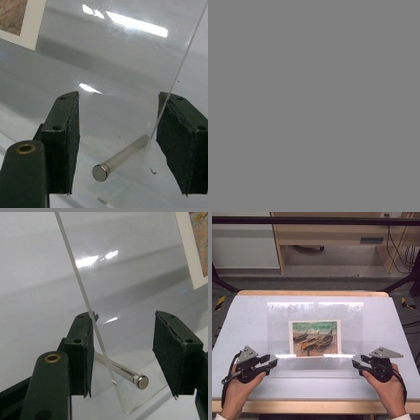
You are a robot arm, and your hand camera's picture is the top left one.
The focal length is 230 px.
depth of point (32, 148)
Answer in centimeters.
I'd say 7.2 cm.
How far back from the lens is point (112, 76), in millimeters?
I'd say 200 mm.
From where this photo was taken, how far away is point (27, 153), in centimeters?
Close to 6.9 cm.
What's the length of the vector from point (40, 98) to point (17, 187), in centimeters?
About 15.1 cm.
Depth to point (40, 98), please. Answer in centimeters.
Close to 20.2 cm.
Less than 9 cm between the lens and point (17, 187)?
Yes
